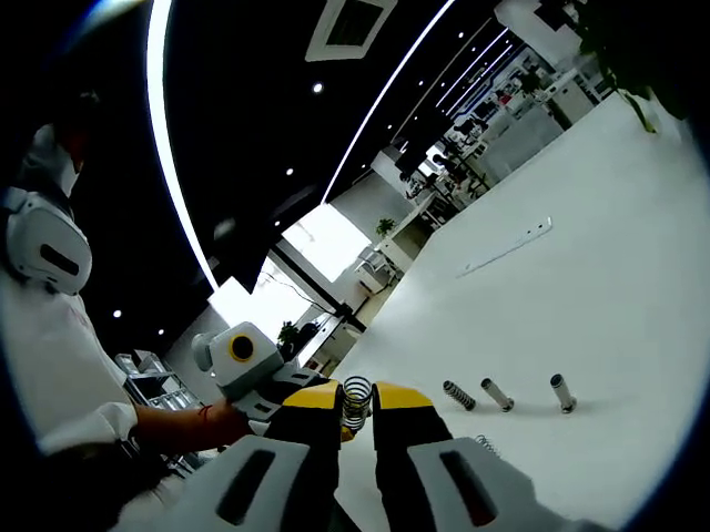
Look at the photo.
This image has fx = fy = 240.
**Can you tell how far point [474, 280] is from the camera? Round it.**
19 inches

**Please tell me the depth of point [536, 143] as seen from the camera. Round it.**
25 inches

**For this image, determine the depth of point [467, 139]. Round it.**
199 inches

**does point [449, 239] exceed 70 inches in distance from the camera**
No

